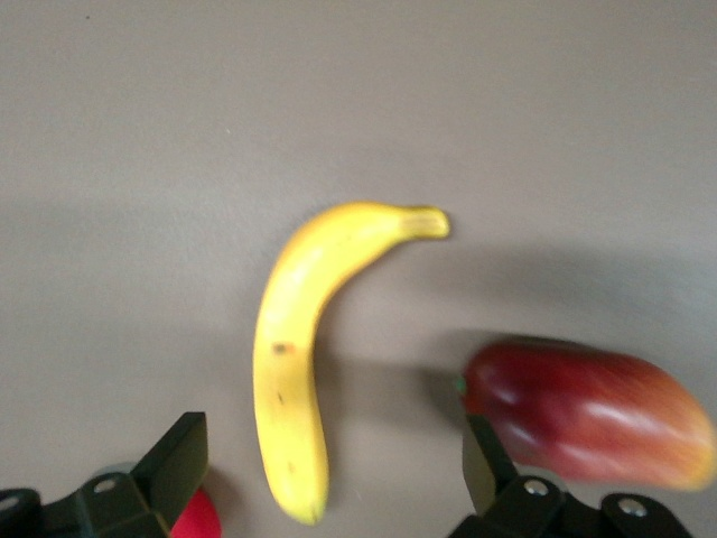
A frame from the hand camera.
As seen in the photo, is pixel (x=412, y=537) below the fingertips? Yes
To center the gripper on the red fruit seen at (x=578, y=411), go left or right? Right
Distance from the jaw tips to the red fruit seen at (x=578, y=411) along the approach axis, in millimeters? Roughly 28 mm
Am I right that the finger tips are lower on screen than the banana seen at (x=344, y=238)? Yes
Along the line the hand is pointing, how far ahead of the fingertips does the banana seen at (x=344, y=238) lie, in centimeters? Roughly 7.3 cm
